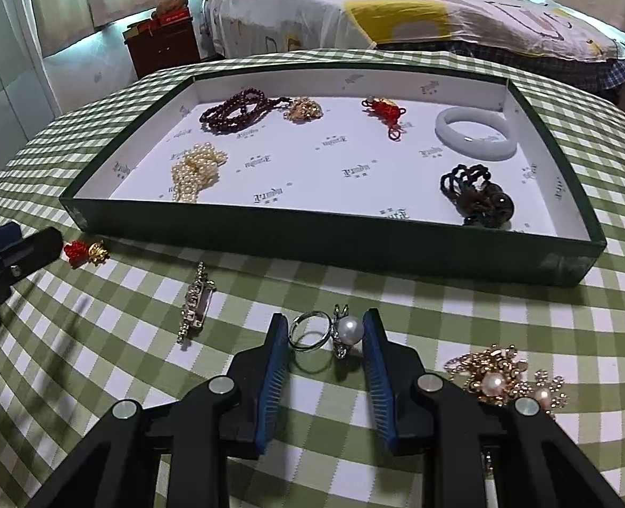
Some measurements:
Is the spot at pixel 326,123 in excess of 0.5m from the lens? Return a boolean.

false

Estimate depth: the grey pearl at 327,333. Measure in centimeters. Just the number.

13.8

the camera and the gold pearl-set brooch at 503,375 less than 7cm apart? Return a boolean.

false

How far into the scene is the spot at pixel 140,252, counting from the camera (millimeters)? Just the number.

183

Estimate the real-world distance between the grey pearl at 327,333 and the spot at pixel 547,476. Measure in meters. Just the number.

0.106

